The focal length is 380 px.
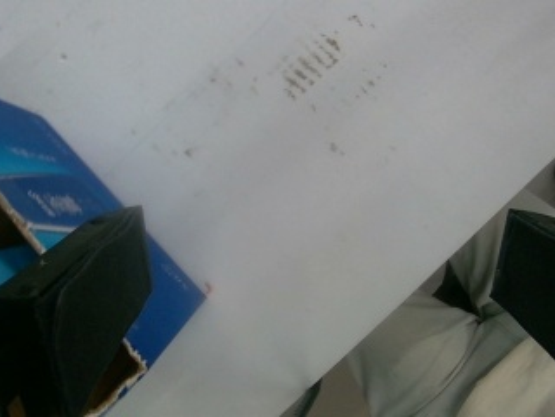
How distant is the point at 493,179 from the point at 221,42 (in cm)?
30.7

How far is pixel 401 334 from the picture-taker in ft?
1.651

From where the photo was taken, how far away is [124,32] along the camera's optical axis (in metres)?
0.374

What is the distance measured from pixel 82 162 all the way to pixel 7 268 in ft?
0.566

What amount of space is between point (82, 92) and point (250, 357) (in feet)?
1.020

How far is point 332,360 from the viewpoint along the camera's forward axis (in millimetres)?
377

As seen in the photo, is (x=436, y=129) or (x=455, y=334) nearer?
(x=436, y=129)

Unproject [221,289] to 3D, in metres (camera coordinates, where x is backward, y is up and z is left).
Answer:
(-0.377, -0.081, 0.056)

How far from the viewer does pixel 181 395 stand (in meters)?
0.378

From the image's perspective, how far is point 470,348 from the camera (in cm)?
50.5

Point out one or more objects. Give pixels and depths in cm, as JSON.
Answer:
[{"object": "carton", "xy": [65, 204], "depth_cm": 27.3}]

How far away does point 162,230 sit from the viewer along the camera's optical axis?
1.235 feet

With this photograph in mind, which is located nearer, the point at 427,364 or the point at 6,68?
the point at 6,68

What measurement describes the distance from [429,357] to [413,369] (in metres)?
0.026

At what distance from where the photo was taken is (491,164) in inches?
14.80

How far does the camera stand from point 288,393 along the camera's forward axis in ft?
1.239

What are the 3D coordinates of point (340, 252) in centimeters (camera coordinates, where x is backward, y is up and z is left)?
(-37.7, -4.4, -6.4)

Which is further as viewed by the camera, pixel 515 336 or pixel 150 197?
pixel 515 336
